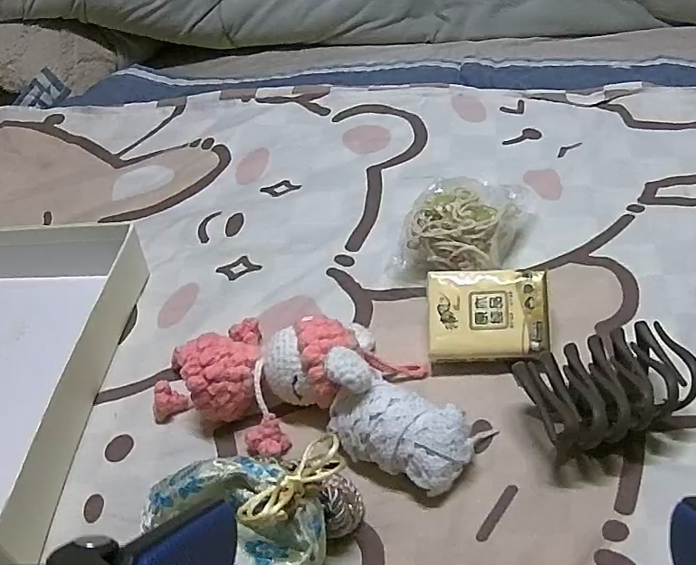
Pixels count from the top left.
(1) distance camera the surface at 56,176
Solution: Roughly 66.3 cm.
(2) Please identify which of the surface at 539,268 and the surface at 187,489 is nearest the camera.
Solution: The surface at 187,489.
(3) How far does the surface at 576,245 lie from the point of view of this shot?
Solution: Roughly 47.0 cm.
(4) is the small yellow packet at pixel 488,313 nearer to camera compared to the cartoon-bear sheet at pixel 300,180
Write 1 for yes and 0 for no.
Solution: 1
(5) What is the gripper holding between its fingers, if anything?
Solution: Nothing, as far as can be seen
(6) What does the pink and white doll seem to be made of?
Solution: Crocheted yarn
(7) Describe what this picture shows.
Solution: Several small items, including a crocheted doll, a yellow packet, a dark claw-like clip, a clear bag of stringy bands, a patterned pouch and an open white box, lie on a cartoon-print sheet.
